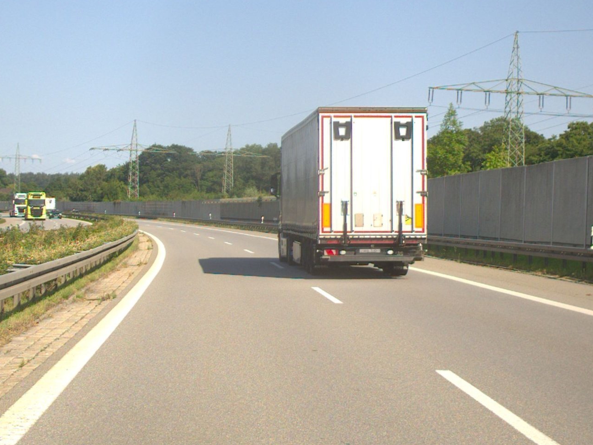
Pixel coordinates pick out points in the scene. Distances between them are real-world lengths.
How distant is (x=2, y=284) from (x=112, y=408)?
7.06 m

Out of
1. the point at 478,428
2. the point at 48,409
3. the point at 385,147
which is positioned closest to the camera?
the point at 478,428

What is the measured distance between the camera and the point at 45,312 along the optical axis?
22.6 m

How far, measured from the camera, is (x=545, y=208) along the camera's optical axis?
171ft

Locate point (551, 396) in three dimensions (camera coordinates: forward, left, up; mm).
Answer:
(13747, -2206, -1496)

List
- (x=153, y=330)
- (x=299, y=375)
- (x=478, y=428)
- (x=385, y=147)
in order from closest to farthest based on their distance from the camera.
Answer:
1. (x=478, y=428)
2. (x=299, y=375)
3. (x=153, y=330)
4. (x=385, y=147)

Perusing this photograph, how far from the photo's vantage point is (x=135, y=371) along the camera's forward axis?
1551cm

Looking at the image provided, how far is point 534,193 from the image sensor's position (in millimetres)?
53760

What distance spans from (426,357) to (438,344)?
1.65m

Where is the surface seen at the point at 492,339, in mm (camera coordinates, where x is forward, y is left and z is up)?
(19703, -2433, -1446)

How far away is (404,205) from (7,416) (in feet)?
79.6

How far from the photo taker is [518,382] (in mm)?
14815

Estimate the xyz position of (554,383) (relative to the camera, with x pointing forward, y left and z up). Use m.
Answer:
(14.74, -2.38, -1.49)

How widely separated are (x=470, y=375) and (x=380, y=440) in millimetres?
4494

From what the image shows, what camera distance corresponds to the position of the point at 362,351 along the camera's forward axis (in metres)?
17.9

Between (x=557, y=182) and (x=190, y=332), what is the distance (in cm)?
3166

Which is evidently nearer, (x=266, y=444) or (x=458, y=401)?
(x=266, y=444)

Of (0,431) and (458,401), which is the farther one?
(458,401)

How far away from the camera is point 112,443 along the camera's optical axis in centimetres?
1061

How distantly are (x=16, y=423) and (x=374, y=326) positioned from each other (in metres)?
10.8

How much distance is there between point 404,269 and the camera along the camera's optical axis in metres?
38.7

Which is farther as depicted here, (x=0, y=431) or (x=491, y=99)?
(x=491, y=99)

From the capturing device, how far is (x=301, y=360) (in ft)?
54.9
